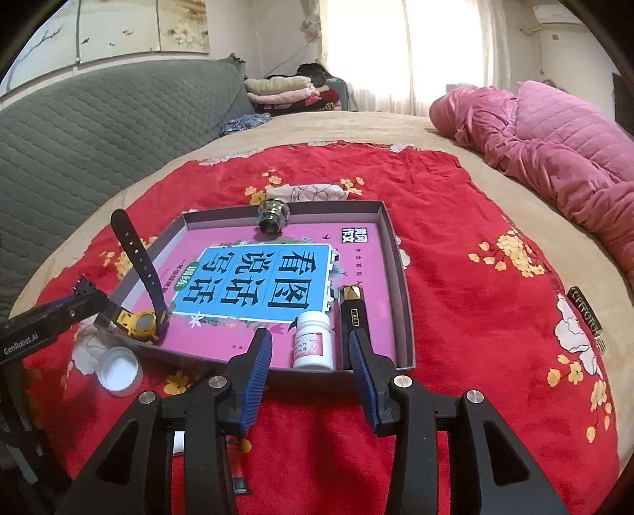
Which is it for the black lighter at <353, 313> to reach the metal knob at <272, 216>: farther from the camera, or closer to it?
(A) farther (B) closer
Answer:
(A)
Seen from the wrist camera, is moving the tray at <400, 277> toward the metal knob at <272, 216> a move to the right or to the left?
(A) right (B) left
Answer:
(B)
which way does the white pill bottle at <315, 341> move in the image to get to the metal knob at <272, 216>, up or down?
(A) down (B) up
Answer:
(B)
